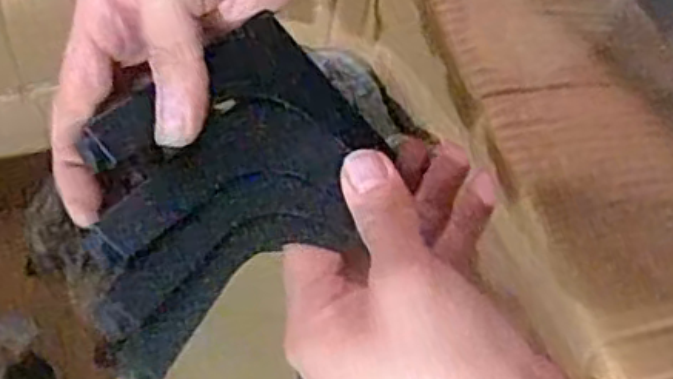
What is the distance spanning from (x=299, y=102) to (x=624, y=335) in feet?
0.594

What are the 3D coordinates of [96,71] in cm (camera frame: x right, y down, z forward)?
(-9.4, -4.6, 34.7)

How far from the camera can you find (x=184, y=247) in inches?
13.88

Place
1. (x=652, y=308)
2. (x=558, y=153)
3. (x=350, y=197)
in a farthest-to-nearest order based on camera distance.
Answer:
(x=558, y=153)
(x=652, y=308)
(x=350, y=197)

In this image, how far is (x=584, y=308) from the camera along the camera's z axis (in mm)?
420

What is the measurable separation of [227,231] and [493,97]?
0.188 m

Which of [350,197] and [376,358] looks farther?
[350,197]

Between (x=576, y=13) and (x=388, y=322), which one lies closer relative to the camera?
(x=388, y=322)

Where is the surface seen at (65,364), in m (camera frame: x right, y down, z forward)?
(-0.180, 0.116, 0.597)

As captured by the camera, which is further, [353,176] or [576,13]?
[576,13]

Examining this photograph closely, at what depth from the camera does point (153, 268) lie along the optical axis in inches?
13.74

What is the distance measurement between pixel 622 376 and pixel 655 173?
0.132m

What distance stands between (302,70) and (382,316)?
0.397 ft

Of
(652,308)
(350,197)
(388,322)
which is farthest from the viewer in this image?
(652,308)

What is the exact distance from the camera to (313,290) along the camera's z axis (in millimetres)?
331

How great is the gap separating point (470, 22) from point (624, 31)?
107mm

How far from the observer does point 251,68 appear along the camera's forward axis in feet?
1.223

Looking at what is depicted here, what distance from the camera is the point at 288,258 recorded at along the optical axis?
34.3 cm

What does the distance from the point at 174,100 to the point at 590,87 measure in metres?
0.270

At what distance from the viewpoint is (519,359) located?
0.296 m

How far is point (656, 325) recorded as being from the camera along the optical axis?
1.368 ft

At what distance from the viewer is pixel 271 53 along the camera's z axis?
375 mm

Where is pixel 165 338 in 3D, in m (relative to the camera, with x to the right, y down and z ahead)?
(-0.064, 0.056, 0.338)
